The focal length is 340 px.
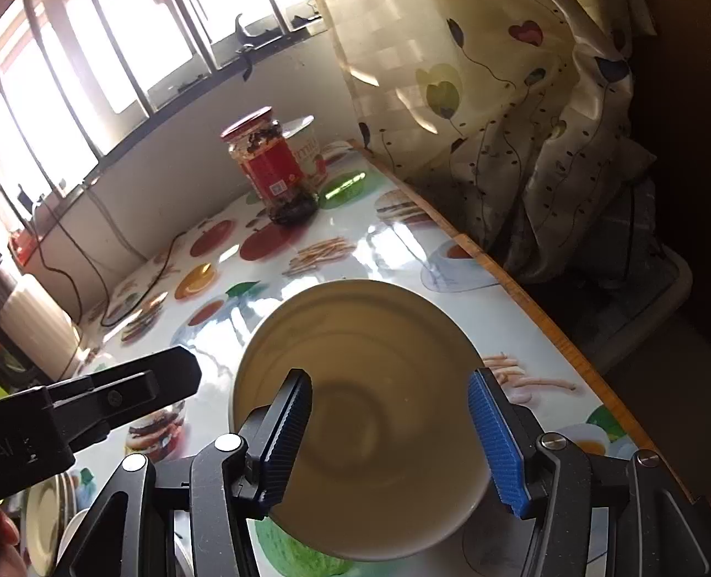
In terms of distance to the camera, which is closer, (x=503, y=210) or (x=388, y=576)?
(x=388, y=576)

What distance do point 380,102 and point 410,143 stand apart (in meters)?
0.077

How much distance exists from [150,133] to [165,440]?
520 millimetres

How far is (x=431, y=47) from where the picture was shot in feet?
1.055

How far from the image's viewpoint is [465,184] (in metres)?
0.431

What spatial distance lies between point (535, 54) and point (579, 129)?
0.132 metres

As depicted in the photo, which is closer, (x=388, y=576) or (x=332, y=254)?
(x=388, y=576)

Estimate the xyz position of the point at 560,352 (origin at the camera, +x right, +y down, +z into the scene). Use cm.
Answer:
(10.8, 3.5, 15.4)

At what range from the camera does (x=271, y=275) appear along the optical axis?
0.330m

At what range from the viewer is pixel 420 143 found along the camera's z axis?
44.2 centimetres

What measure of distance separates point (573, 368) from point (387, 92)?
0.421 m

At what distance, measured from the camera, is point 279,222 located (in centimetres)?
39.0

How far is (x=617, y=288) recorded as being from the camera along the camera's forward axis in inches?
17.81

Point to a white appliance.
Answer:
[36, 321]

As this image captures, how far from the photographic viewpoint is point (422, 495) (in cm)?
11.3

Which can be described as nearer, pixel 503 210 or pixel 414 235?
pixel 414 235

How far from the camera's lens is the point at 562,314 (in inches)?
18.62

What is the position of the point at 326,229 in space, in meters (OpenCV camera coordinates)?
(-0.030, -0.061, 0.348)
